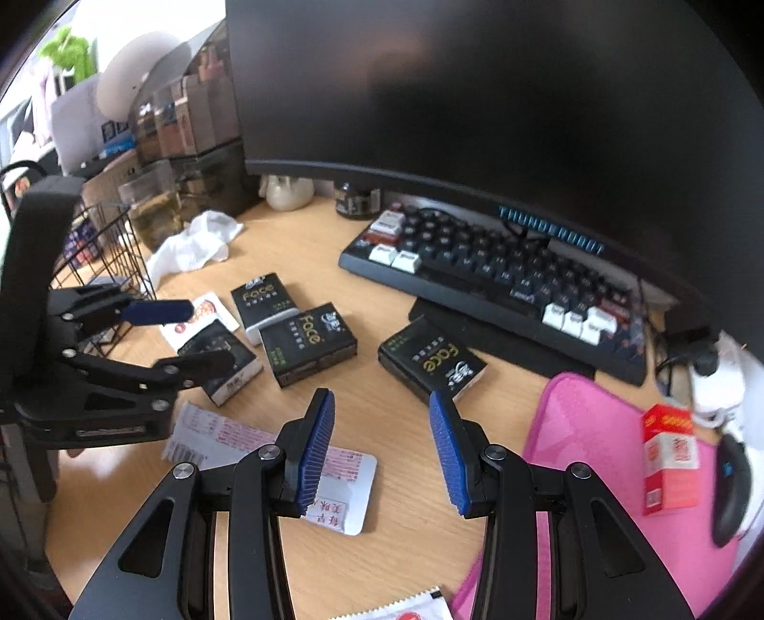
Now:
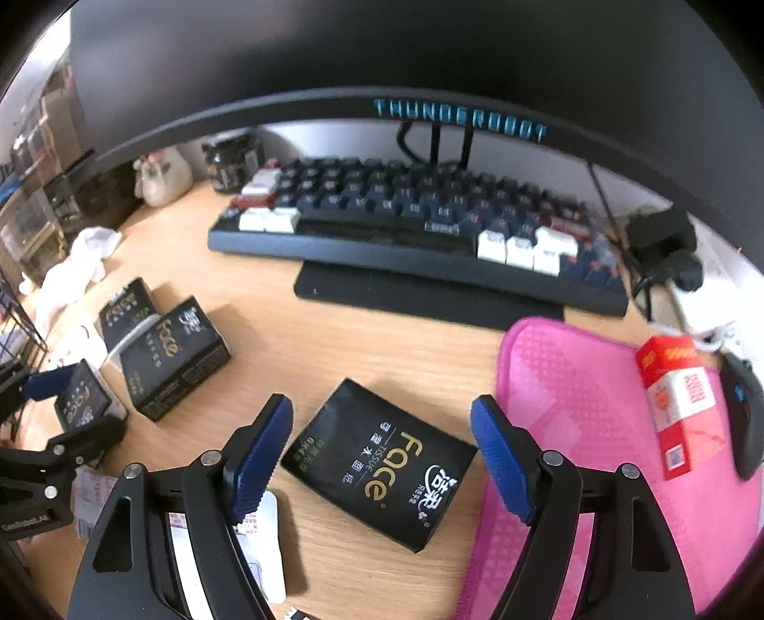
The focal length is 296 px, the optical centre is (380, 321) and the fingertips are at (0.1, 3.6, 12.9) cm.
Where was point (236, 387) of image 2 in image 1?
[357, 378]
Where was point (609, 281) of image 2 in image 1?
[633, 357]
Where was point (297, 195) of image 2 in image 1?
[418, 243]
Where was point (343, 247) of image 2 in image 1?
[449, 294]
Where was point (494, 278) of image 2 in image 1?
[551, 340]
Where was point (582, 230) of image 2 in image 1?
[624, 313]
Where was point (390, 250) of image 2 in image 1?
[483, 304]
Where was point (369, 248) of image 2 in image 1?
[468, 299]
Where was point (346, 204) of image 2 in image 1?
[456, 262]
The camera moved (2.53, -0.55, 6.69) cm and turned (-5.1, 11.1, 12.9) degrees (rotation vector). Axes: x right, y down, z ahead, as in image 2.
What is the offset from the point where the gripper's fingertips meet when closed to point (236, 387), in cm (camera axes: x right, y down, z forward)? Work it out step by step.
Match in image 1: (357, 378)
Lens distortion: too large to triangulate
Depth ≈ 13.5 cm
Right of the camera ≈ -7.3 cm
Down from the camera ≈ 3.4 cm
Offset = (right, down, depth) - fingertips = (-7.3, 3.4, 13.5) - (0.1, 3.6, 12.9) = (-7.4, -0.2, 0.6) cm
Between the fingers? no
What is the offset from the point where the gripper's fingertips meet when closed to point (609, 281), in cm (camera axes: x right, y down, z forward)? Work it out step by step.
Match in image 1: (633, 357)
Lens distortion: too large to triangulate
Depth ≈ 15.0 cm
Right of the camera ≈ 15.1 cm
Down from the camera ≈ -2.6 cm
Offset = (right, down, depth) - fingertips = (15.1, -2.6, 15.0) - (0.1, 3.6, 12.9) = (15.0, -6.2, 2.1) cm
Between the fingers? no
